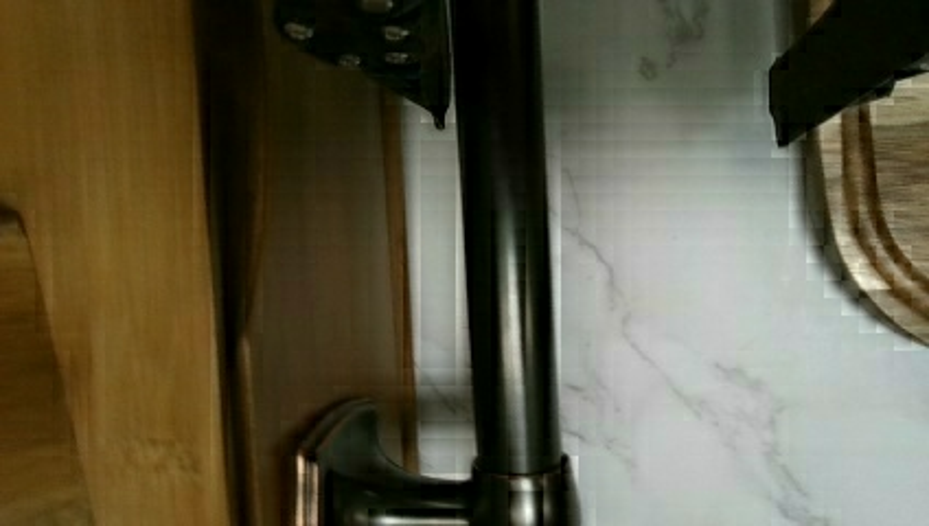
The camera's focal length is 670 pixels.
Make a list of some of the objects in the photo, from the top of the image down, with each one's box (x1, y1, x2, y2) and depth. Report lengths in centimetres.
black metal handle: [294, 0, 581, 526]; 15.9 cm
wooden cabinet door: [0, 0, 412, 526]; 12.5 cm
wooden cutting board: [806, 75, 929, 344]; 20.3 cm
wooden cutting board: [0, 208, 92, 526]; 12.3 cm

